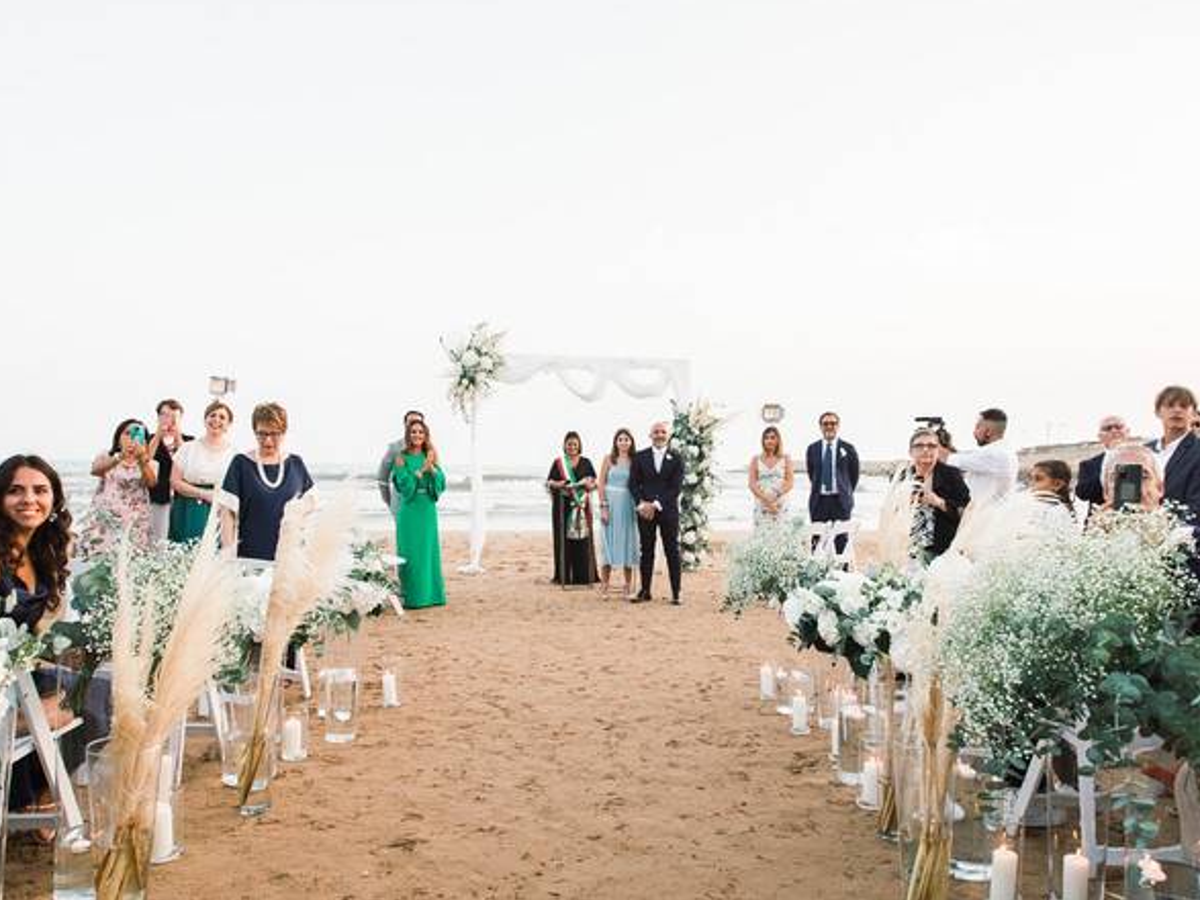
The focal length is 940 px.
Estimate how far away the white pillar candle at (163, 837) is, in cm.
386.5
